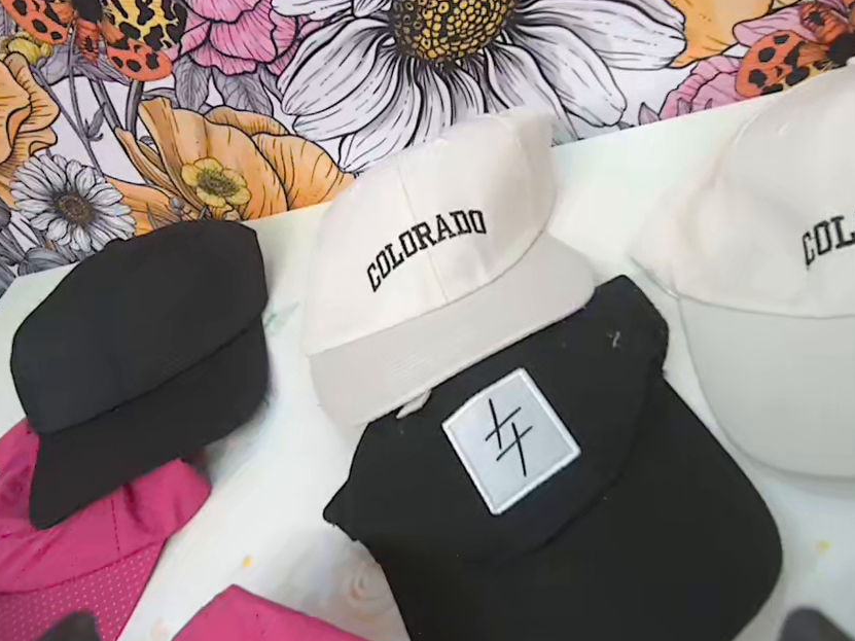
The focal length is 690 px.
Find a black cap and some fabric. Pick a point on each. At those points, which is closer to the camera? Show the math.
Black cap: pixel (570, 601), depth ≈ 29.1 cm
Fabric: pixel (439, 275), depth ≈ 42.6 cm
Comparison: 29.1 < 42.6
Closer to the camera: black cap
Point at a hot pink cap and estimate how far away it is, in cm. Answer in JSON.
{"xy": [82, 566], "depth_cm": 41.4}
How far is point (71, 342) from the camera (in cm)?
50.0
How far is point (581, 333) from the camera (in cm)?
36.1
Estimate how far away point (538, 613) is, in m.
0.294
